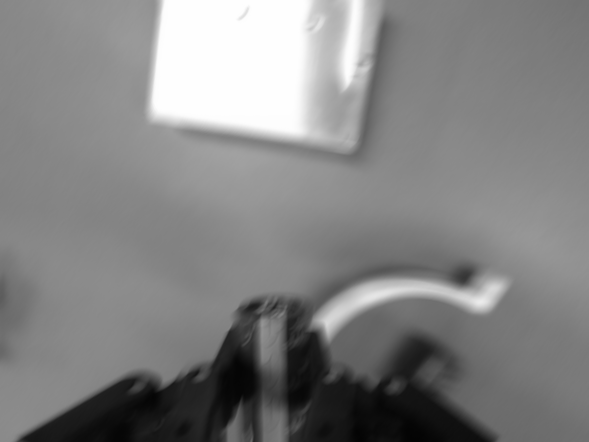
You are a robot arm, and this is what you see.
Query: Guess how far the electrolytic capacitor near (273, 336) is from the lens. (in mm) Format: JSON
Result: {"estimate_mm": 126}
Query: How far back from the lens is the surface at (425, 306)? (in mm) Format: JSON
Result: {"estimate_mm": 268}
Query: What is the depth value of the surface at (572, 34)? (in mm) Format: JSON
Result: {"estimate_mm": 233}
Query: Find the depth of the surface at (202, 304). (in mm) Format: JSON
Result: {"estimate_mm": 280}
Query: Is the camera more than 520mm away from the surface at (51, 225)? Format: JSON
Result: {"estimate": false}
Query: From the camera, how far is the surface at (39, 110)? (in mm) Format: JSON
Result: {"estimate_mm": 265}
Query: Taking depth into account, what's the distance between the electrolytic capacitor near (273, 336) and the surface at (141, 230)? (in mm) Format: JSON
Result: {"estimate_mm": 189}
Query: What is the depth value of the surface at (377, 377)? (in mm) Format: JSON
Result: {"estimate_mm": 280}
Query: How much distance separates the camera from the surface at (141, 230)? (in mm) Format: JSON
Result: {"estimate_mm": 274}
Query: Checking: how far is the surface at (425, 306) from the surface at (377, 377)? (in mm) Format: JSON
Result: {"estimate_mm": 68}
